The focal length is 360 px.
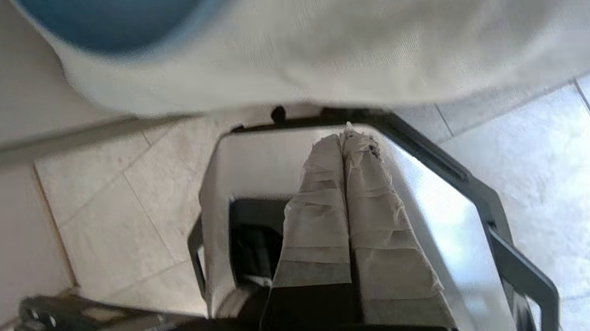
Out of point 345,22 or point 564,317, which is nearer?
point 345,22

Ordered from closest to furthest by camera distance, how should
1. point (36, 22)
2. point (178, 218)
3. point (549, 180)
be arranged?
1. point (36, 22)
2. point (549, 180)
3. point (178, 218)

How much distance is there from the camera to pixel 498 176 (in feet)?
2.050

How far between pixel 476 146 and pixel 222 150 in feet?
1.454

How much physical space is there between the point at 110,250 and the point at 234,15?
148.4cm

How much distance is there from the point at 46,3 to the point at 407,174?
367mm

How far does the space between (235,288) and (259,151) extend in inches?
9.11

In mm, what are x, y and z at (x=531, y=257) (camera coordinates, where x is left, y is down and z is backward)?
(-436, 170, -638)

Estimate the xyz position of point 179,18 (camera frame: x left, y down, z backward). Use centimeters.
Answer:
(5.9, -7.6, -18.7)

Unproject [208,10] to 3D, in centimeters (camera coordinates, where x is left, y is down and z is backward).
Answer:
(4.1, -7.5, -17.4)

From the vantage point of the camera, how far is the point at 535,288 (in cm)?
41.5

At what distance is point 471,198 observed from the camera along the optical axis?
41.7 cm

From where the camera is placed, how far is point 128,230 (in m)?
1.303

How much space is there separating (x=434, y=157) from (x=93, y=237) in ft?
4.715

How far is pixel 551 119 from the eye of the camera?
554 millimetres

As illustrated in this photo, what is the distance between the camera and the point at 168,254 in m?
1.218

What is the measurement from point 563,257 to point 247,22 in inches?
27.79

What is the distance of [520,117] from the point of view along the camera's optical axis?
57.7cm

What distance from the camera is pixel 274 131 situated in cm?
51.2

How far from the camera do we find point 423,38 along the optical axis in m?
0.132

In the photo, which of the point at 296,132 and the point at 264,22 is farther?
the point at 296,132

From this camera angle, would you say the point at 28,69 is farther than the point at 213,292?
No

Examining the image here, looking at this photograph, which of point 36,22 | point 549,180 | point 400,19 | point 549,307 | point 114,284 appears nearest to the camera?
point 400,19
